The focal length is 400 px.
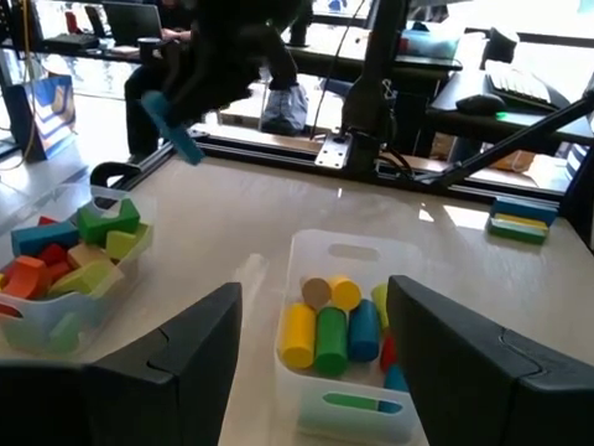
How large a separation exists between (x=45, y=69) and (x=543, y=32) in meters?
3.654

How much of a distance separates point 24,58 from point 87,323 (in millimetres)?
2620

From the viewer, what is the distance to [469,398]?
71 millimetres

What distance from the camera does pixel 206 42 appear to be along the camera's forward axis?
0.342 meters

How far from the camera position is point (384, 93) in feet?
2.162

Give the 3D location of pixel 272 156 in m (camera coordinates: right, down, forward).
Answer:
(-0.049, -0.129, 0.782)

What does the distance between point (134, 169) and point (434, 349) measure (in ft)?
2.158

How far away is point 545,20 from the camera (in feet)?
10.381

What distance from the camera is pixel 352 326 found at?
1.307ft

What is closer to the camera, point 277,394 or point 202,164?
point 277,394

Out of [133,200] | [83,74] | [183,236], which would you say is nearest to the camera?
[133,200]

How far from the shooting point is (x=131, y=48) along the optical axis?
1.977m

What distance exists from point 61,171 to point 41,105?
476 mm

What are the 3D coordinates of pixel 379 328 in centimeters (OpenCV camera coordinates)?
(8.0, 10.4, 40.0)

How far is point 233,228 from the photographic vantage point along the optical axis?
58.0 centimetres

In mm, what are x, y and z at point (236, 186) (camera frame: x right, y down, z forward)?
(-105, -63, 690)

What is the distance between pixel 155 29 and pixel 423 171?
1.857m

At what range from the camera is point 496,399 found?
64 mm

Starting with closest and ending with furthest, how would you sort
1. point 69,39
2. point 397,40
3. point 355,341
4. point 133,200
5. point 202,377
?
point 202,377 < point 355,341 < point 133,200 < point 397,40 < point 69,39

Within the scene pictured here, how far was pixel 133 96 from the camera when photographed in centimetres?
245.2

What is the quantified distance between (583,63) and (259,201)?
362.4cm

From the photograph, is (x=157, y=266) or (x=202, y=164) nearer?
(x=157, y=266)
